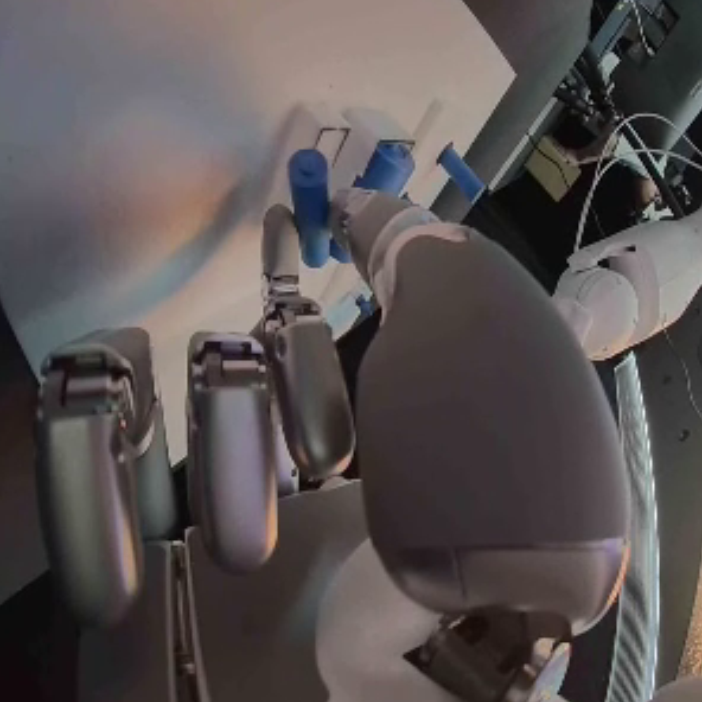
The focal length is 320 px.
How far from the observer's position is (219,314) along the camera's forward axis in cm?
17.2

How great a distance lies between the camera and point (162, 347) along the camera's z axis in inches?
5.92

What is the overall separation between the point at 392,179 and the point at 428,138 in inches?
3.12

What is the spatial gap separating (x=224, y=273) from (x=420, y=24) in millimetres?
138

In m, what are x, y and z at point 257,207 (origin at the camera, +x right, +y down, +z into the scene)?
(-0.042, -0.051, 0.133)

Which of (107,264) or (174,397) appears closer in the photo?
(107,264)

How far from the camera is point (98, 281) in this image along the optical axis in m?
0.091

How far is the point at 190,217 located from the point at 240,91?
4.3 centimetres

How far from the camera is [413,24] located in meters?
0.112

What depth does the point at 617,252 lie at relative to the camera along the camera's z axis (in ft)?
0.986

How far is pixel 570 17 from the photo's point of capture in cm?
24.8

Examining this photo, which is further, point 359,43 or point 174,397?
point 174,397

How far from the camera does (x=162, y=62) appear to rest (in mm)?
59

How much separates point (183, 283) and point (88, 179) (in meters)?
0.068

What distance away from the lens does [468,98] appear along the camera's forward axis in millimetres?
208

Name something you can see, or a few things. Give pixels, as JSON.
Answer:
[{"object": "blue peg", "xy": [309, 174]}]

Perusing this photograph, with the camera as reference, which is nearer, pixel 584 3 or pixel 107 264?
pixel 107 264

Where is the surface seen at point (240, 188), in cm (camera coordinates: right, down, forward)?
(-4.5, -5.2, 11.7)
